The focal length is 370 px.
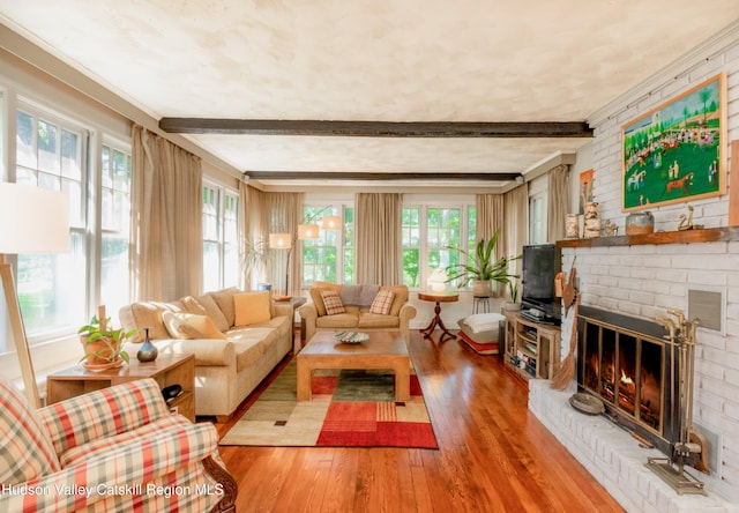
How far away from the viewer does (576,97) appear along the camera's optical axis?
289cm

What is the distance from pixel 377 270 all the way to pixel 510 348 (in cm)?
274

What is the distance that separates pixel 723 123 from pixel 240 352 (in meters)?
3.57

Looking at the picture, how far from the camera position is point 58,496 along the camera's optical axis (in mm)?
1053

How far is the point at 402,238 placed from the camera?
259 inches

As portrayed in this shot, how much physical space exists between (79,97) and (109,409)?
230cm

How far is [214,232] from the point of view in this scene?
5016 mm

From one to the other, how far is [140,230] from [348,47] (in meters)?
2.34

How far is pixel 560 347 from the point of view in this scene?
10.9 feet

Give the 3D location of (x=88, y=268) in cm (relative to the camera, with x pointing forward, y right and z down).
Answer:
(279, -215, 9)

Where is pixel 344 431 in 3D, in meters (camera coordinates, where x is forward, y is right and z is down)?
(2.68, -0.18, 1.28)

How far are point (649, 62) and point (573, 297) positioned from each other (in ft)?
5.70

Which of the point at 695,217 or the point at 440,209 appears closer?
the point at 695,217

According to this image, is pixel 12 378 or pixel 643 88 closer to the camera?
pixel 12 378

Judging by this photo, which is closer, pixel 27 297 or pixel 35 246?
pixel 35 246

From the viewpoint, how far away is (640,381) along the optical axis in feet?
7.42

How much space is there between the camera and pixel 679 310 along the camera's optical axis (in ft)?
6.78

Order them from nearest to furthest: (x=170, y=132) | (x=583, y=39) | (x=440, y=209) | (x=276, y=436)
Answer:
(x=583, y=39) → (x=276, y=436) → (x=170, y=132) → (x=440, y=209)

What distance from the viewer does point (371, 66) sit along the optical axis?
95.1 inches

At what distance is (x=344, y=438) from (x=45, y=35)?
3.12 meters

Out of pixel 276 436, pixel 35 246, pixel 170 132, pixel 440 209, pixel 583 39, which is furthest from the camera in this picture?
pixel 440 209

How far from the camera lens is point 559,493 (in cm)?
202

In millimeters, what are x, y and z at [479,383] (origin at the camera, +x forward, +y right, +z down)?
(3752, 1133, 1299)
